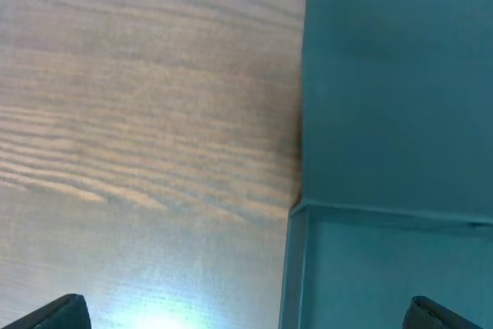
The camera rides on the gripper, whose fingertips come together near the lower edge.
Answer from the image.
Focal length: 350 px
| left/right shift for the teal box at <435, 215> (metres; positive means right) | +0.135 |
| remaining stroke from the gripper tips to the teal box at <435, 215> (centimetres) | 13.7 |
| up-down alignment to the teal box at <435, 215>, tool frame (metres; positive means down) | +0.049 |
